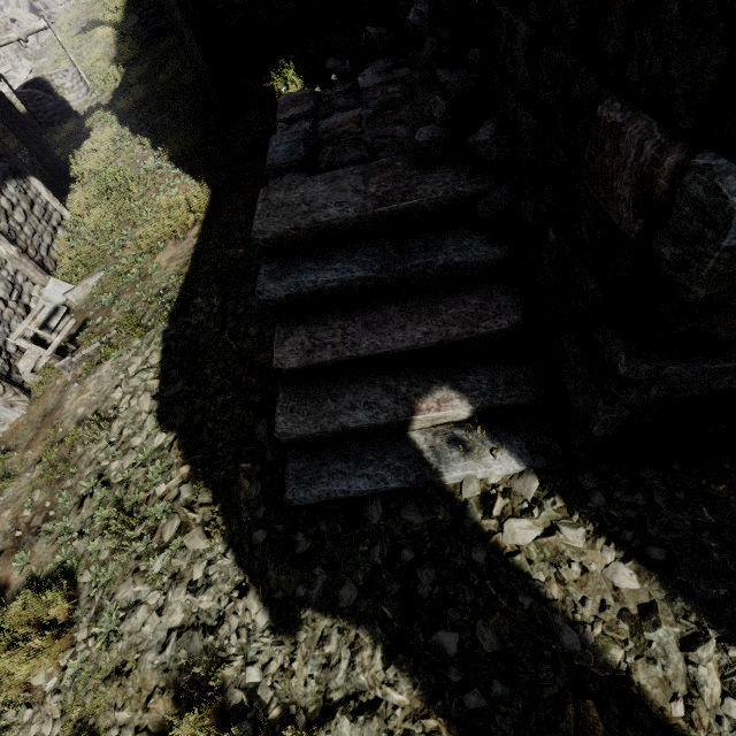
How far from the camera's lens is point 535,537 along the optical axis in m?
2.78

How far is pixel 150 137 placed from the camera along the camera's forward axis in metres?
8.48

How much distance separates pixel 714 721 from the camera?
212 centimetres

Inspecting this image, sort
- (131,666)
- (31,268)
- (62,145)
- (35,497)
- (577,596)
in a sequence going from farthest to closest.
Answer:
1. (62,145)
2. (31,268)
3. (35,497)
4. (131,666)
5. (577,596)

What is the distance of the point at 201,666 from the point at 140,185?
8.32 metres

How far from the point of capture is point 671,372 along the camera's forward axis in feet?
6.02

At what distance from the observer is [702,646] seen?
7.48 ft

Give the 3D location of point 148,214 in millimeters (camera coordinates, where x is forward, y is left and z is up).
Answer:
(6879, 4095, 2870)

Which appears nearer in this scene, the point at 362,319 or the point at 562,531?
the point at 562,531

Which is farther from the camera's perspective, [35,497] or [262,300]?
[35,497]

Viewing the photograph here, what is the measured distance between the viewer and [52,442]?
4.65 metres

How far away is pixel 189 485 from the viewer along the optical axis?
3.73 metres

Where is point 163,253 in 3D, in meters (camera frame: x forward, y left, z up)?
(6.14, 3.41, 1.91)

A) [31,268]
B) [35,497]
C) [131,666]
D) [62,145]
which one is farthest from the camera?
[62,145]

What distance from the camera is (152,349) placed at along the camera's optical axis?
16.4 ft

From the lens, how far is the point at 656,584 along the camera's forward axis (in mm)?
2475

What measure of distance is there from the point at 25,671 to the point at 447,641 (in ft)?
11.6

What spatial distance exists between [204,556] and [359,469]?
5.41 ft

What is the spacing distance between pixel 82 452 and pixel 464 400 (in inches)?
177

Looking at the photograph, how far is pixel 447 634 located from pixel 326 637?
0.93m

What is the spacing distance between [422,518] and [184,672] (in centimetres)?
226

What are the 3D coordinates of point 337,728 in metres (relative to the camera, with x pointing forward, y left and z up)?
(2.53, 0.21, -2.48)
